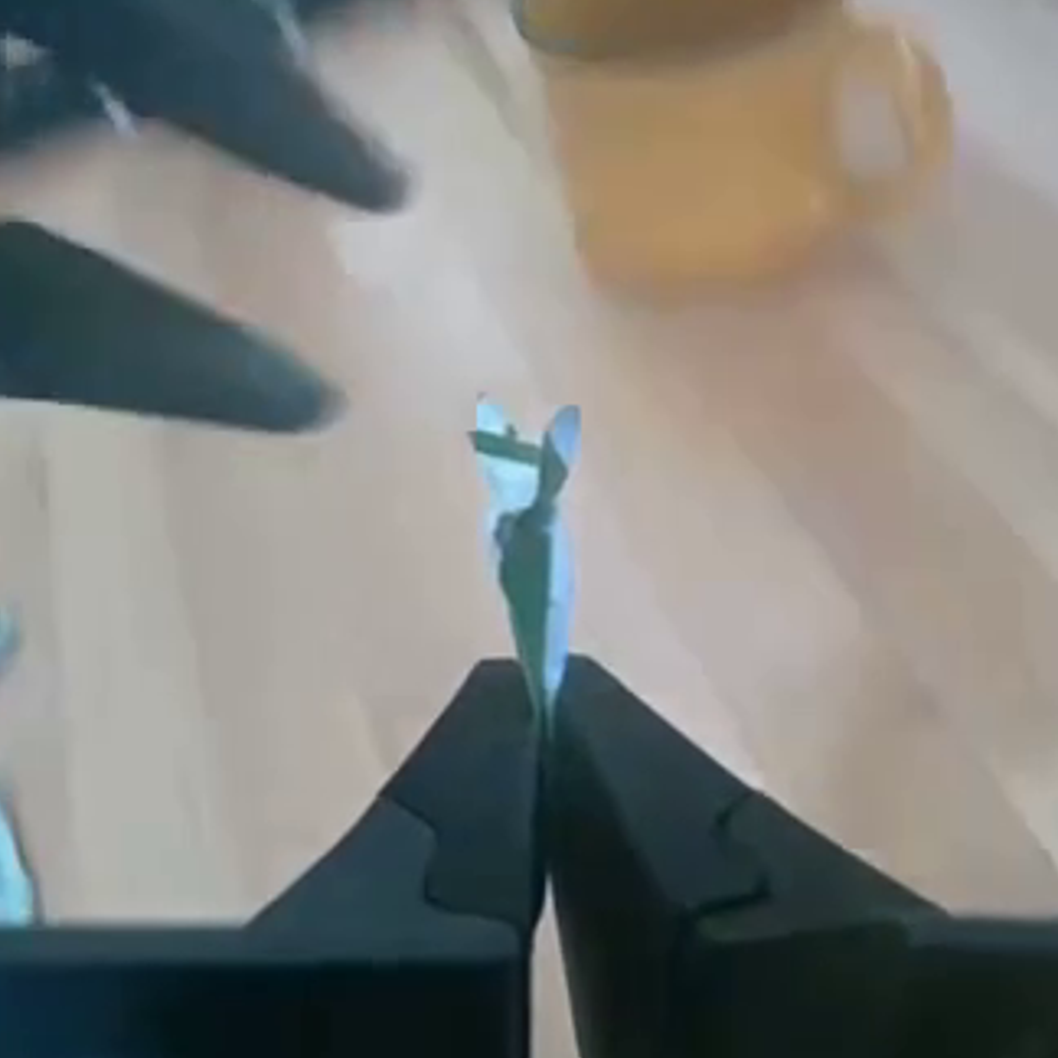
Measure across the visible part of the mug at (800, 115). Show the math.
True span ~ 12.1 cm
Edge pixels: (554, 131), (948, 106)
Span in pixels = sqrt((948 - 554)**2 + (131 - 106)**2) = 395 px
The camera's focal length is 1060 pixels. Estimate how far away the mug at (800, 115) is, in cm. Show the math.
Distance = focal length * true span / span in pixels = 1060 * 12.1 / 395 = 32.5 cm
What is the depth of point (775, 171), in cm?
34.6
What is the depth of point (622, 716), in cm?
9.0
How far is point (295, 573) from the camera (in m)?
0.356
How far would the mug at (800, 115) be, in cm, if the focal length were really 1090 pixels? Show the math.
Distance = focal length * true span / span in pixels = 1090 * 12.1 / 395 = 33.4 cm
